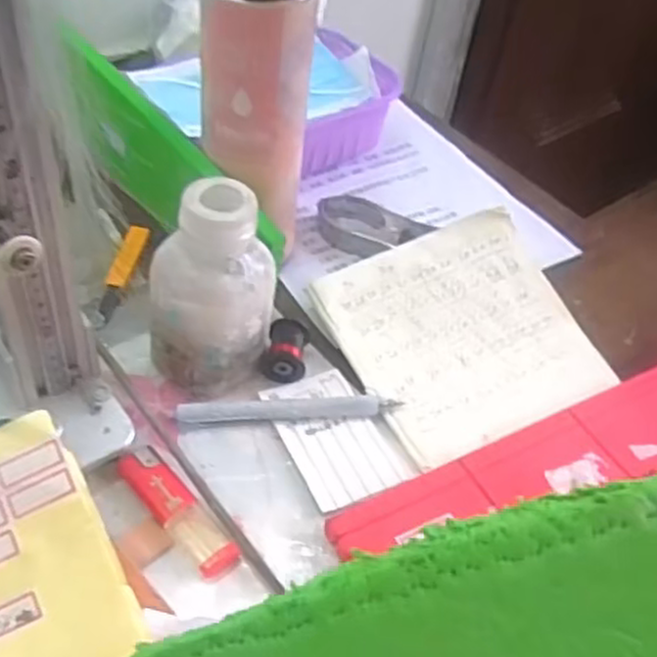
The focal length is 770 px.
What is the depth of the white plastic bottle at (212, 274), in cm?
44.3
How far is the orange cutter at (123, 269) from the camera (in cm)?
53.4
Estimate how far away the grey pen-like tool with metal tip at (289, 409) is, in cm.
45.2
